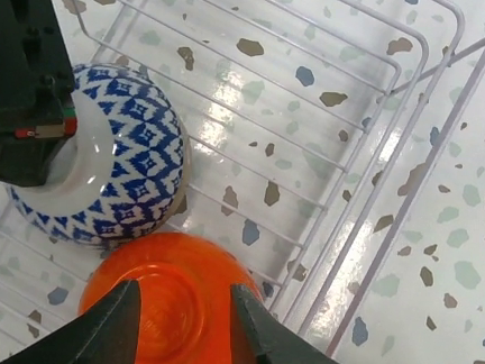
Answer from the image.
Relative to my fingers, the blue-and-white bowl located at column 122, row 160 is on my left.
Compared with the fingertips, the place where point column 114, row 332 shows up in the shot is lower.
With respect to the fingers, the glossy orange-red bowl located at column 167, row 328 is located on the left.
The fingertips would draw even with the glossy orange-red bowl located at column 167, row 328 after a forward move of 1.9 cm.
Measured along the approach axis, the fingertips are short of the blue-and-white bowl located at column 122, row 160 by 9.6 cm.
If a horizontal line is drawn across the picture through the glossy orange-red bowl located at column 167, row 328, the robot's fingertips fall above it.
